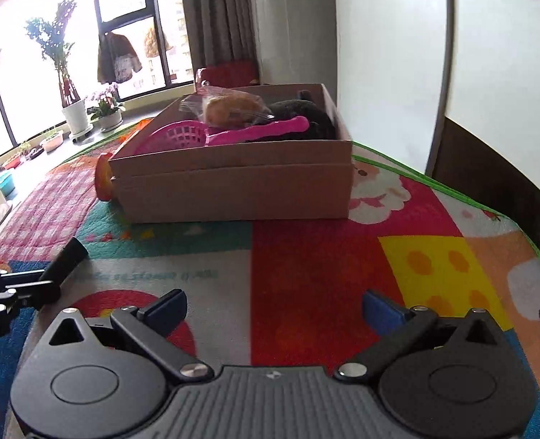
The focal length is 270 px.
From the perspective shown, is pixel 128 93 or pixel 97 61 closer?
pixel 97 61

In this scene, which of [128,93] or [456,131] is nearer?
[456,131]

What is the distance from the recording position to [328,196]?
0.200 m

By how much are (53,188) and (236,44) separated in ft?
3.392

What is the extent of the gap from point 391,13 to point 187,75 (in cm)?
287.7

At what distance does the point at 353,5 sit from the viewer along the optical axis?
1.479 ft

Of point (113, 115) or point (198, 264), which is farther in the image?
point (113, 115)

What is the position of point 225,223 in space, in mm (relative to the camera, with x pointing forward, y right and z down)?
(222, -37, 3)

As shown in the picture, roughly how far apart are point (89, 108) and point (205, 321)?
3.341 meters

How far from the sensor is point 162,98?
8.746ft

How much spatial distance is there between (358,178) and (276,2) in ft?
2.719

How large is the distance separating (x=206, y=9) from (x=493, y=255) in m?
1.286

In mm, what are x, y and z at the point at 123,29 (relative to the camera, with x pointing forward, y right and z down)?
(2139, -1661, -2174)

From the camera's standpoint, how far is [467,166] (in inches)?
11.25

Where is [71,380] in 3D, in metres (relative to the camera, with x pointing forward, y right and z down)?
(0.042, -0.047, 0.037)

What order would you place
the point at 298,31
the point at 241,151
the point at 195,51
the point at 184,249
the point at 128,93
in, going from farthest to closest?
the point at 128,93 > the point at 195,51 > the point at 298,31 > the point at 184,249 > the point at 241,151

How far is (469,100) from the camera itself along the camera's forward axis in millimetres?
245

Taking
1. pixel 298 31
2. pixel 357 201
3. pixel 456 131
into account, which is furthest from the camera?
pixel 298 31

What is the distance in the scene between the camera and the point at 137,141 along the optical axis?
0.236m

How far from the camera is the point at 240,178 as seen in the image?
0.639 feet

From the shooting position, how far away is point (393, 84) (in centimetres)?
41.0

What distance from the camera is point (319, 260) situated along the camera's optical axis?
182 mm

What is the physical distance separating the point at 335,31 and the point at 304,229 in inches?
35.94
